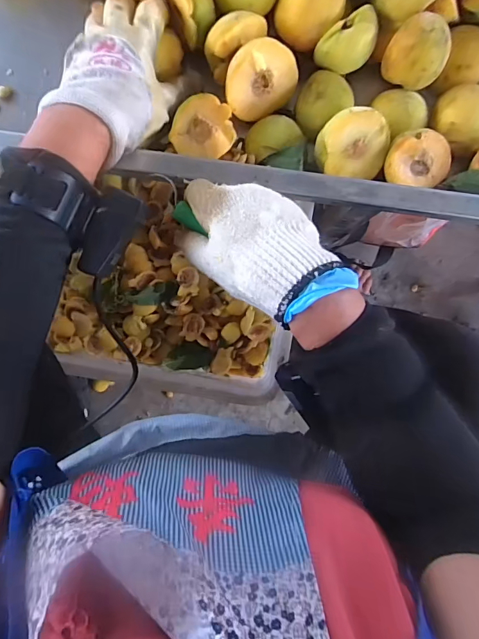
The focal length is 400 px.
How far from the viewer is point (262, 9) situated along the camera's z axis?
0.364 metres

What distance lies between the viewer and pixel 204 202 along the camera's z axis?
303 millimetres

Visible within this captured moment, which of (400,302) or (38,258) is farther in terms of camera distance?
(400,302)

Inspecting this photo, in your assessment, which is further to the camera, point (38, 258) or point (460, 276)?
point (460, 276)

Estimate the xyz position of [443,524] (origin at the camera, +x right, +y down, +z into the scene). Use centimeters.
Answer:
(13.8, 13.8, 27.4)

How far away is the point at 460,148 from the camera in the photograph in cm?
38.7

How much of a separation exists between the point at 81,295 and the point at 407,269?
62.6 centimetres

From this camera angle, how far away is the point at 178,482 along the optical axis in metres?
0.279

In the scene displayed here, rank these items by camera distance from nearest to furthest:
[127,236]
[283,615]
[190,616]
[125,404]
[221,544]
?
[190,616], [283,615], [221,544], [127,236], [125,404]

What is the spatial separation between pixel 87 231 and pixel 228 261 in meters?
0.115

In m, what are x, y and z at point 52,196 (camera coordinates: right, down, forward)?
(-0.133, -0.087, 0.287)

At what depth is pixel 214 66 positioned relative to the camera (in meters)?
0.371

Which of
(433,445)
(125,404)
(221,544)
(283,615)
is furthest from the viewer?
(125,404)

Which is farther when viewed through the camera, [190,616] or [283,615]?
[283,615]

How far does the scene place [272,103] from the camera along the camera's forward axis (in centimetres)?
38.8

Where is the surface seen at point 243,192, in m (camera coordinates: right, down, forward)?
(0.003, -0.093, 0.295)

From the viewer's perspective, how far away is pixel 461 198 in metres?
0.349

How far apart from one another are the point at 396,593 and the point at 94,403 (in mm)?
701

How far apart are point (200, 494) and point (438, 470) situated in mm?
164

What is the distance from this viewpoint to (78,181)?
0.982 feet

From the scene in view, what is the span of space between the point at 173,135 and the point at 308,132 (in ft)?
0.427

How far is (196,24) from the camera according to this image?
35.9 cm

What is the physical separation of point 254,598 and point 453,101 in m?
0.428
